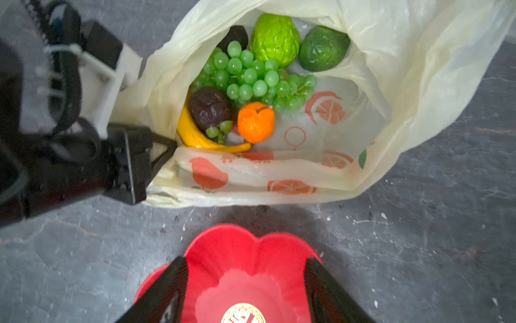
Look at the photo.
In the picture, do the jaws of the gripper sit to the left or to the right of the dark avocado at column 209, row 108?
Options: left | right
right

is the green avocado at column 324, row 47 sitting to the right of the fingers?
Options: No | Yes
Yes

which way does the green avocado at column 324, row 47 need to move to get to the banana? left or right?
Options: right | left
left

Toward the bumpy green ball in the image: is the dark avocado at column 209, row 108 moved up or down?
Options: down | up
up

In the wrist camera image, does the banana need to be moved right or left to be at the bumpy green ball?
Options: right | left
right

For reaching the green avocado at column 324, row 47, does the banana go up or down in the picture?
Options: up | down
up

